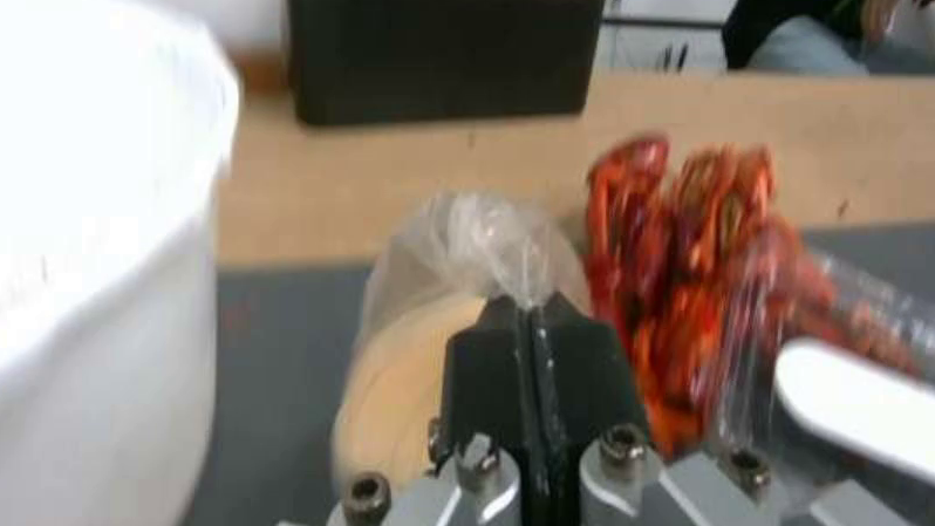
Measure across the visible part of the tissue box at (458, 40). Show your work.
Actual span ≈ 21.9 cm
Endpoints: (288, 40), (596, 40)
Apparent span = 596 - 288 = 308 px
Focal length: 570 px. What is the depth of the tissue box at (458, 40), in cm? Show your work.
Depth = focal length × actual span / apparent span = 570 × 21.9 / 308 = 40.5 cm
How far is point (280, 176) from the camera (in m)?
0.339
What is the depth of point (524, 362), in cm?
12.5
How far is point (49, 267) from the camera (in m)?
0.213
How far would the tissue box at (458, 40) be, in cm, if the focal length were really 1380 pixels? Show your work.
Depth = focal length × actual span / apparent span = 1380 × 21.9 / 308 = 98.1 cm
